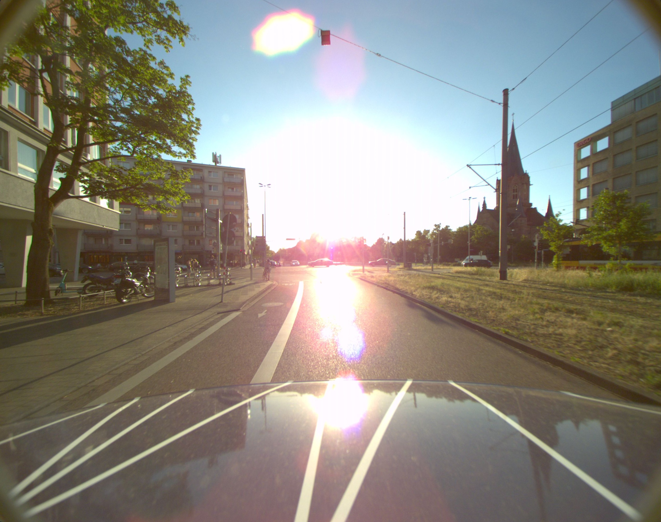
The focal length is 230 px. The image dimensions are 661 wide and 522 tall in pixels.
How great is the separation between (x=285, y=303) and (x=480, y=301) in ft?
22.5

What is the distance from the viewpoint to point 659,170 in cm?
3060

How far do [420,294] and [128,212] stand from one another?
60.0m

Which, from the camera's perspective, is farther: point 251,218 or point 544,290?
point 251,218

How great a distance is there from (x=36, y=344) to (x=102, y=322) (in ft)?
5.29

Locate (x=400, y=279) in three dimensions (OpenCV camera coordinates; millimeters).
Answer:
(4427, 1046, 14978)

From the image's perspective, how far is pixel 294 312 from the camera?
7.29 m

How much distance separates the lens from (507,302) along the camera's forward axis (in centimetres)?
745

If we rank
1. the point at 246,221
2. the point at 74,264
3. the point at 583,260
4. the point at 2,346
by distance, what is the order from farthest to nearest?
the point at 246,221 > the point at 583,260 > the point at 74,264 > the point at 2,346

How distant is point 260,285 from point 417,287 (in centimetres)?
921

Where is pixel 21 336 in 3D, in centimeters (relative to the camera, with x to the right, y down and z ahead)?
(-694, 162, 519)

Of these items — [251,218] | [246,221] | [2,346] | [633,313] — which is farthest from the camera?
[251,218]

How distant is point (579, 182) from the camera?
133 ft

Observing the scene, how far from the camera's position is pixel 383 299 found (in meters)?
9.04

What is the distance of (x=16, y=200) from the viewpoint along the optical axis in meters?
10.8

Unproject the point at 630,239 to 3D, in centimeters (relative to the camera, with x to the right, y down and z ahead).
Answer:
(1419, -113, 1105)

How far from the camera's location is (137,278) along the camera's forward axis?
877 cm

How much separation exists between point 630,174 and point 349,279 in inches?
1849

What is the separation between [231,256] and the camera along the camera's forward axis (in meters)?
57.5

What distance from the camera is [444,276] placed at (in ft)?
59.2

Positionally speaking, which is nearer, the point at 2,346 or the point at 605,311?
the point at 2,346

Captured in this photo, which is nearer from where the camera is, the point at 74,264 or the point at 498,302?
the point at 498,302

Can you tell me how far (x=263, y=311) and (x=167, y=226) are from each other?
1913 inches
